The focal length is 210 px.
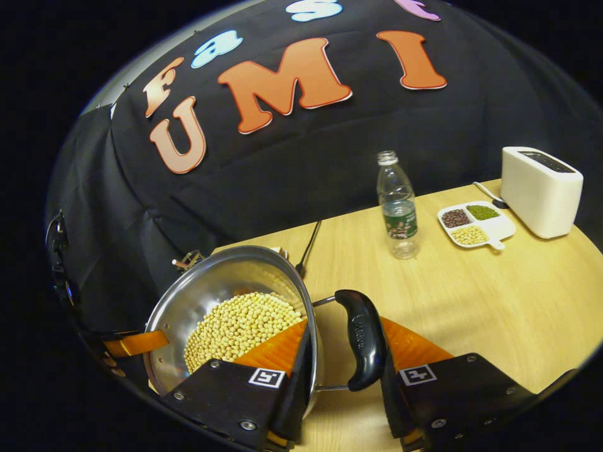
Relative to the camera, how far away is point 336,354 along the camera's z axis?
23.2 cm

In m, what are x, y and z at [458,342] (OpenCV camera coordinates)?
(0.196, 0.178, 0.160)

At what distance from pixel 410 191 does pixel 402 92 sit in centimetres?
39.8

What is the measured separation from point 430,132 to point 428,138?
0.022 m

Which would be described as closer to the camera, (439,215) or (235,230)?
(439,215)

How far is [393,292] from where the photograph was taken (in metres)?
0.295

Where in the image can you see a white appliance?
(540, 191)

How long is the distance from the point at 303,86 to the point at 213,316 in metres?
0.640

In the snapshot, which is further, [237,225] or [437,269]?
[237,225]

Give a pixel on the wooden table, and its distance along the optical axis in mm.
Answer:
(501,301), 162 mm

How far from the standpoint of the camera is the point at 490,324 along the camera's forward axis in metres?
0.147

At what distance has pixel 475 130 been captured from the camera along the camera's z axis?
0.387 meters

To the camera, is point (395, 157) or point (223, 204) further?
point (223, 204)

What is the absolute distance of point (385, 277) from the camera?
0.332 metres

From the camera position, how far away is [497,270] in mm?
206

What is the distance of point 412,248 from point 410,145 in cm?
37.7

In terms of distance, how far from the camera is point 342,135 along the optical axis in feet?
1.708

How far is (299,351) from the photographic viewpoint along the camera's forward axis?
3.51 inches

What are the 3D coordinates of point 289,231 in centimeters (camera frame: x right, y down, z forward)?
(-3.8, 2.2, 64.6)

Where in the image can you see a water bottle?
(397, 207)

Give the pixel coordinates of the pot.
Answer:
[218, 282]
